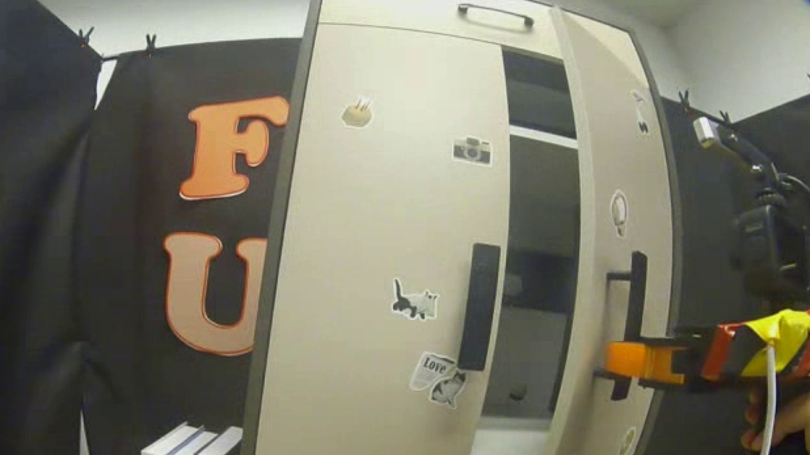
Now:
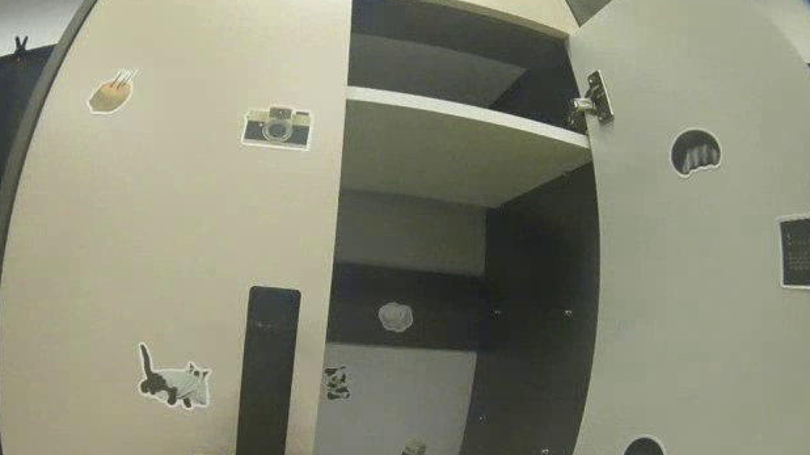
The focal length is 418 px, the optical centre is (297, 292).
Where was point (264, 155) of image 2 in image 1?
[465, 169]
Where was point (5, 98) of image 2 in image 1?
[145, 92]
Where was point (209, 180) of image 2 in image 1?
[435, 182]
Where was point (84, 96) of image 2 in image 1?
[336, 113]
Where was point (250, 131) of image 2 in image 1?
[456, 152]
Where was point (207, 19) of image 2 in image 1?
[412, 65]
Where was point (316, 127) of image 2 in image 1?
[494, 153]
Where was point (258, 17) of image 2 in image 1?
[446, 69]
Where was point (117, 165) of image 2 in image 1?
[372, 167]
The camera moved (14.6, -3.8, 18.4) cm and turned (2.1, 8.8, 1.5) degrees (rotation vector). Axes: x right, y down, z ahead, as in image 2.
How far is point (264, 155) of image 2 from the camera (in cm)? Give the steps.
Match in image 1: (465, 169)
Lens distortion: too large to triangulate
Depth by eye ≈ 28.5 cm
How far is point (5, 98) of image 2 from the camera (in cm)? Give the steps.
Match in image 1: (145, 92)
Lens distortion: too large to triangulate
Depth by eye ≈ 78.8 cm
